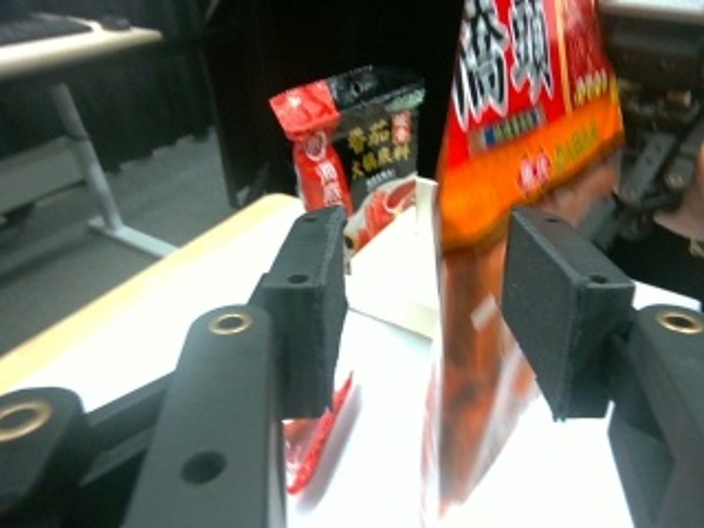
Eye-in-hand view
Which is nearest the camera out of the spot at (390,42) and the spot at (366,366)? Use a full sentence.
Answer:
Depth-wise, of the spot at (390,42) and the spot at (366,366), the nearer is the spot at (366,366).
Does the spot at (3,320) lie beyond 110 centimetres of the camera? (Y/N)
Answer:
Y
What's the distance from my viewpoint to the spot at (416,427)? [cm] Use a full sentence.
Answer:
From where the picture was taken, the spot at (416,427) is about 37 centimetres away.
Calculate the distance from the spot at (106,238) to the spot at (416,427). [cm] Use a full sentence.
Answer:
Measured point to point, the spot at (106,238) and the spot at (416,427) are 183 centimetres apart.
